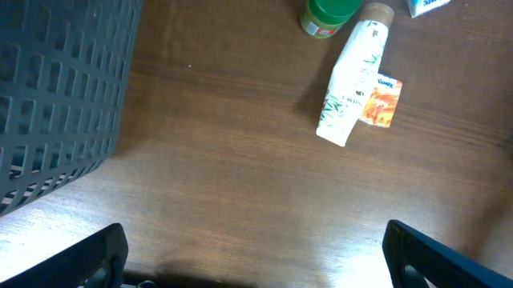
**How far from the tips of my gripper is the tube? I need it in meters. Digits only.**
0.355

